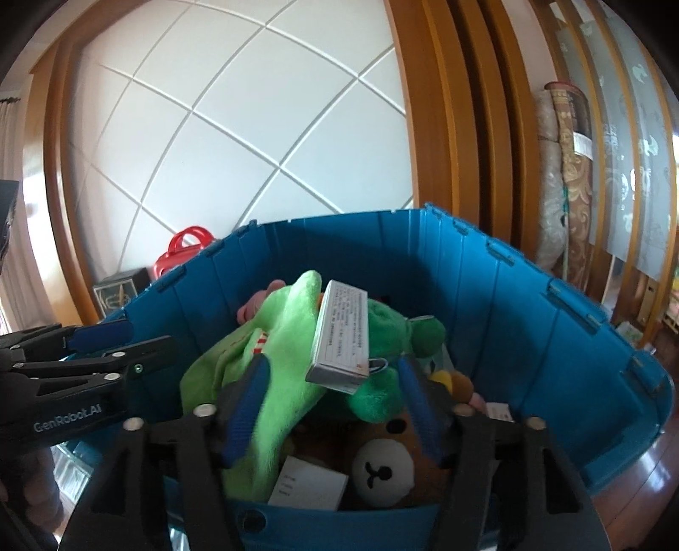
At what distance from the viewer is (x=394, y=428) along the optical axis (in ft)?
0.519

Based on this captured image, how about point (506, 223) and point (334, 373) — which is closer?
point (334, 373)

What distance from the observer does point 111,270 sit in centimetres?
88.1

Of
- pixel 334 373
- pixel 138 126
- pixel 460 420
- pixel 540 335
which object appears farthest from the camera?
pixel 138 126

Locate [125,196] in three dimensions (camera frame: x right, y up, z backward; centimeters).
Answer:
(-84.3, 37.3, -76.0)

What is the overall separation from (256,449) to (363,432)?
0.251 ft

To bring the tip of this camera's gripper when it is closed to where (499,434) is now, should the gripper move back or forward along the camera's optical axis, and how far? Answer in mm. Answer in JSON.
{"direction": "back", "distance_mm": 67}

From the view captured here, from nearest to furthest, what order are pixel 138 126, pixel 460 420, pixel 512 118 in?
pixel 460 420 < pixel 512 118 < pixel 138 126

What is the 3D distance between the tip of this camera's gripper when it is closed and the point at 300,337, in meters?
0.033

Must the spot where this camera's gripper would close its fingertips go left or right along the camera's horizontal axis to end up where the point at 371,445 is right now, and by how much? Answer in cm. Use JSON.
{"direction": "right", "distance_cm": 2.3}

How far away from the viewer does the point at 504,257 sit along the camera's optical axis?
21.7 centimetres

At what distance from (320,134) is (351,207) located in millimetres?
269

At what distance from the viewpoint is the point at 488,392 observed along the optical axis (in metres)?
0.232

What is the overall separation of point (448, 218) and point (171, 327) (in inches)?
16.28

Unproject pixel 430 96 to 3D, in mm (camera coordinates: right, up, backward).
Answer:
(289, 576, -585)

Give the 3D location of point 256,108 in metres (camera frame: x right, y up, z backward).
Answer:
(-0.257, 0.596, -0.684)

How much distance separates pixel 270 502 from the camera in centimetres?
10.3

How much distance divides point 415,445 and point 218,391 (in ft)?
0.566

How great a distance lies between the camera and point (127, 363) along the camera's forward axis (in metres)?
0.097

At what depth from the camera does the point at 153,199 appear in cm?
78.1

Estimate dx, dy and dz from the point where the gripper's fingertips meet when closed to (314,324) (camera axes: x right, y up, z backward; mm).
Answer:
(-13, 15, -28)

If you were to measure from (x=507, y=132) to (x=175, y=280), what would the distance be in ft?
3.088

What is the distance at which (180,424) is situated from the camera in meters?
0.065

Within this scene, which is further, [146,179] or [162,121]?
[146,179]

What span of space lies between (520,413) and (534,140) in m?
0.909

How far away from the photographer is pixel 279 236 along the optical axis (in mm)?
572

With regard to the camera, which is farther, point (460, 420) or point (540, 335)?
point (540, 335)
